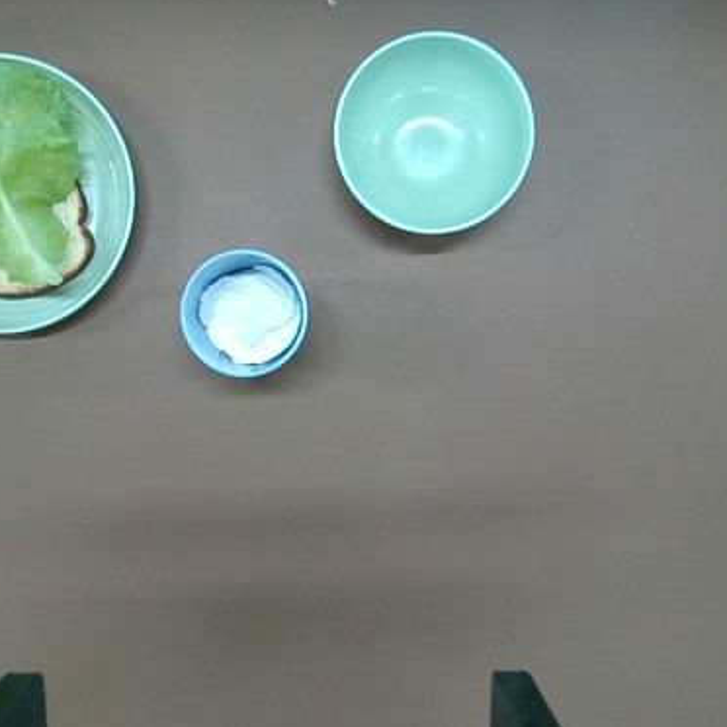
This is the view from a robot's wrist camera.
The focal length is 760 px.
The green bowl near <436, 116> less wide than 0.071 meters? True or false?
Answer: False
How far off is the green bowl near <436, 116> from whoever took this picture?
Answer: 54.8 centimeters
